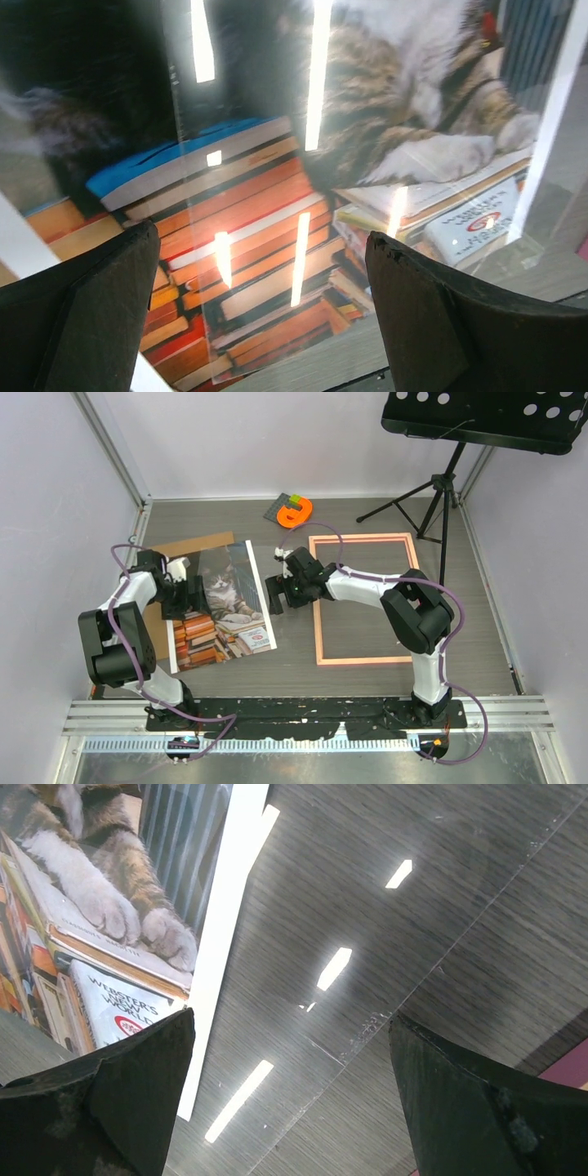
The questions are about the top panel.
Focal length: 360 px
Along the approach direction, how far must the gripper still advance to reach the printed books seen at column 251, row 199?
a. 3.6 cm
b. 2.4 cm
b
